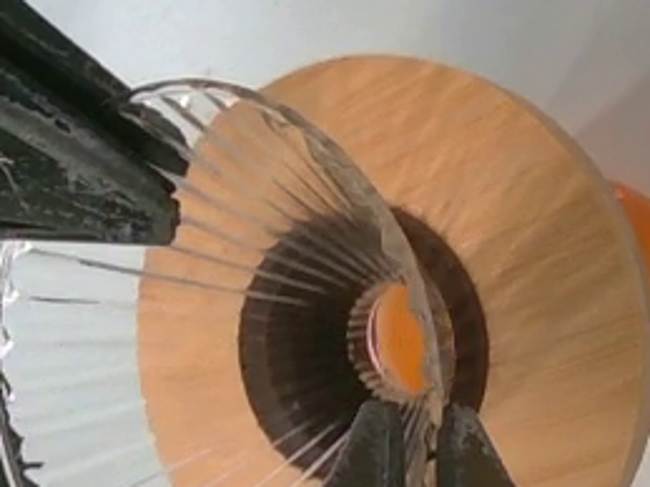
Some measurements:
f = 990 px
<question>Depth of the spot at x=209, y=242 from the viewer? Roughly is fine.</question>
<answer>21 cm</answer>
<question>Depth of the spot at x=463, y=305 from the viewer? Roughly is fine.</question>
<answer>19 cm</answer>
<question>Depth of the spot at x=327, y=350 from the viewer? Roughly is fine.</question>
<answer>21 cm</answer>
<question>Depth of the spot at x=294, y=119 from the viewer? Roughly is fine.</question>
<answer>20 cm</answer>
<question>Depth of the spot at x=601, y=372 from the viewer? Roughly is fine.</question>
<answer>17 cm</answer>
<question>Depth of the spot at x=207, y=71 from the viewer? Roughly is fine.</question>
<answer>41 cm</answer>
